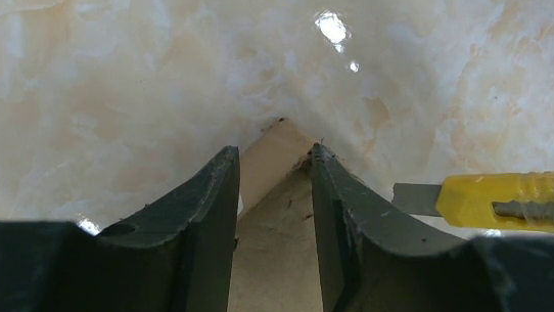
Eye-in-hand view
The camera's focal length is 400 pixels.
Should the end effector go left or right so it's aligned with the yellow plastic utility knife at (x=516, y=199)? -> Right
